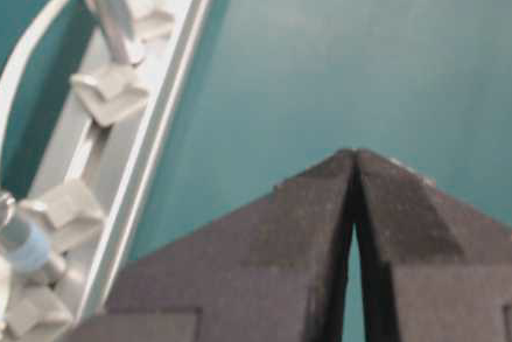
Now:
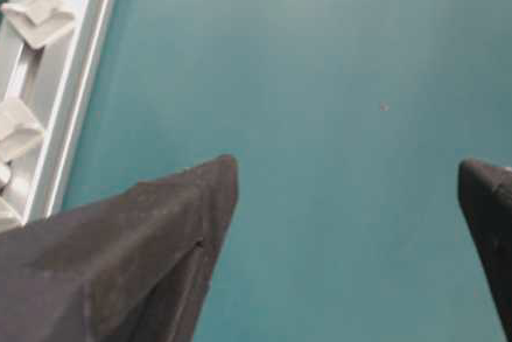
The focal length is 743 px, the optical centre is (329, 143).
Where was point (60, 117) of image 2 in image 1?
[123, 203]
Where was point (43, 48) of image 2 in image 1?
[112, 126]
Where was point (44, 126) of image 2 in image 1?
[106, 212]
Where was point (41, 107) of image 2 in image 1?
[104, 192]
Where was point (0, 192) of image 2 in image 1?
[52, 286]
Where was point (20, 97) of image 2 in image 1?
[82, 179]
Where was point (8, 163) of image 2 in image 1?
[64, 254]
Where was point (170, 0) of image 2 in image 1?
[247, 78]
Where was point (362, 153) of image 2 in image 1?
hidden
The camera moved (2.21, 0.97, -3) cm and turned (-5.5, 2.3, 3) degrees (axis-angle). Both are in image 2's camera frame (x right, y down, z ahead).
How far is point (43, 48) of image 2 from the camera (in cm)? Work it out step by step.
Same point in image 1: (112, 126)
Lens distortion: small
Corrected for the turn = (112, 126) rotated by (5.5, -2.3, -3) degrees = (75, 66)
Disparity in x = 75 − 43 = 32 px
Pixels from centre = 75 − 329 = -254 px
Depth = (focal length × move right − pixels from centre × move ahead) ÷ disparity = (743 × 2.21 − (-254) × (-3)) ÷ 32 = (1642.03 − 762) ÷ 32 = 880.03 ÷ 32 = 27.5 cm
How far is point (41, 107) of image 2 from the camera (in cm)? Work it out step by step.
Same point in image 1: (104, 192)
Lens distortion: small
Corrected for the turn = (104, 192) rotated by (5.5, -2.3, -3) degrees = (73, 133)
Disparity in x = 73 − 41 = 32 px
Pixels from centre = 73 − 329 = -256 px
Depth = (focal length × move right − pixels from centre × move ahead) ÷ disparity = (743 × 2.21 − (-256) × (-3)) ÷ 32 = (1642.03 − 768) ÷ 32 = 874.03 ÷ 32 = 27.3 cm
